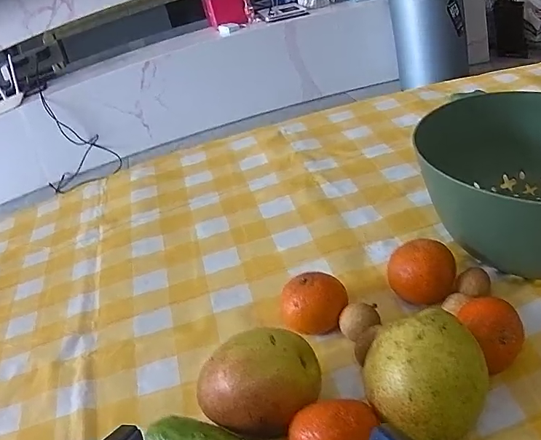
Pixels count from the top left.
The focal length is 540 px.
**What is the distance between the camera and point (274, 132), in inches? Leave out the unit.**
26.0

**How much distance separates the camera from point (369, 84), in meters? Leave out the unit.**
1.917

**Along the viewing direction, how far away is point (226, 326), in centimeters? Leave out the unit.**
38.1

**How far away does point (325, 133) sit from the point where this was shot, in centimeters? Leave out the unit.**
62.8

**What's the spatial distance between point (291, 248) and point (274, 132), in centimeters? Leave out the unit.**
24.8

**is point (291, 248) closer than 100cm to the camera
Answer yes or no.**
yes

